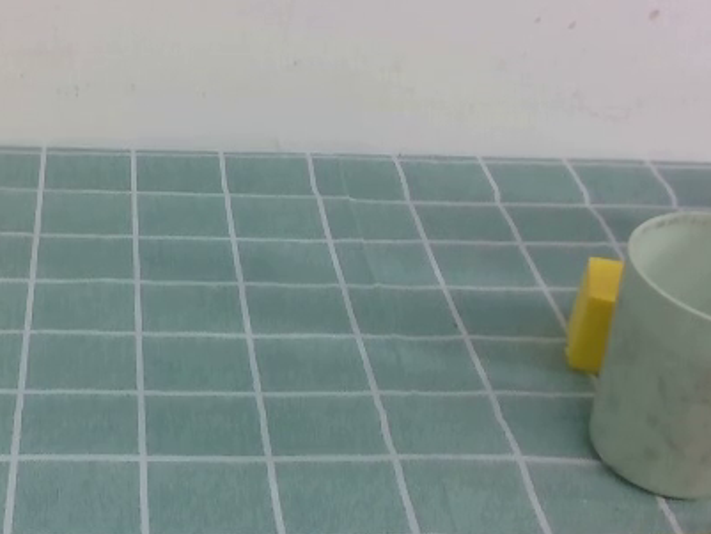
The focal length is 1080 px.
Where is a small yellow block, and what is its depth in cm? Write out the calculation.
Location: (589, 325)
Edge pixels: (580, 369), (604, 259)
Size in pixels = √((604 − 580)² + (369 − 259)²) = 113 px
Real size ≈ 4.9 cm
Depth = focal length × real size / size in pixels = 1080 × 4.9 / 113 = 46.8 cm
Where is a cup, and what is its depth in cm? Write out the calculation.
Location: (676, 410)
Edge pixels: (675, 213), (675, 495)
Size in pixels = 495 − 213 = 282 px
Real size ≈ 10.5 cm
Depth = focal length × real size / size in pixels = 1080 × 10.5 / 282 = 40.2 cm
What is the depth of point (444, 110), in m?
0.616
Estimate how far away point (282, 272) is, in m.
0.524
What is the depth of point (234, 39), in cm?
58.3
